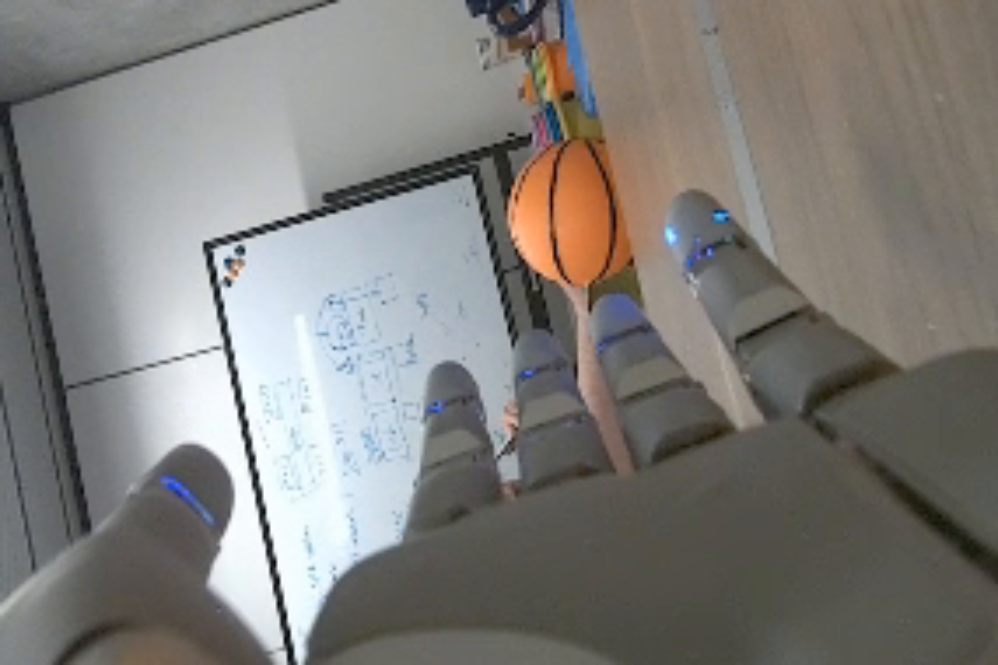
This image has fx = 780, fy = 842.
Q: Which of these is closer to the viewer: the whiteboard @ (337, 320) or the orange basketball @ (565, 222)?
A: orange basketball
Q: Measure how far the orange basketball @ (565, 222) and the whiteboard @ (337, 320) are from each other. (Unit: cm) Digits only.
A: 150.4
